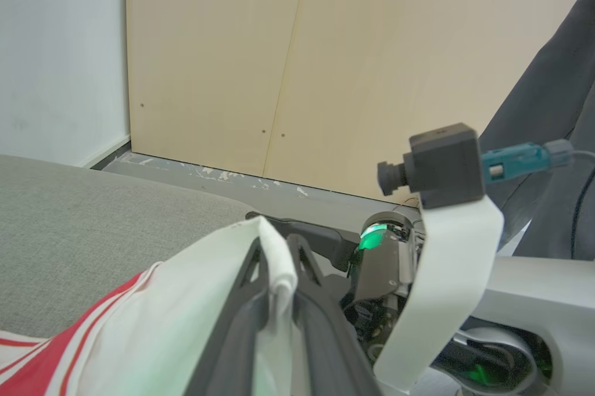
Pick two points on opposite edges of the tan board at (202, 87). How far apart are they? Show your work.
True span ≈ 56.3 cm
Edge pixels: (129, 87), (279, 87)
Span in the image = 279 - 129 = 150 px
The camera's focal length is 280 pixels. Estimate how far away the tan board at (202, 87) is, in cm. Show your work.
Distance from the camera = focal length * true span / span in the image = 280 * 56.3 / 150 = 105.1 cm
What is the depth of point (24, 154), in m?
0.68
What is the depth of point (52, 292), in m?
0.23
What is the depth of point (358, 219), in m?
1.17
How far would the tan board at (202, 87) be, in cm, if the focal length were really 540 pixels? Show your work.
Distance from the camera = focal length * true span / span in the image = 540 * 56.3 / 150 = 202.7 cm
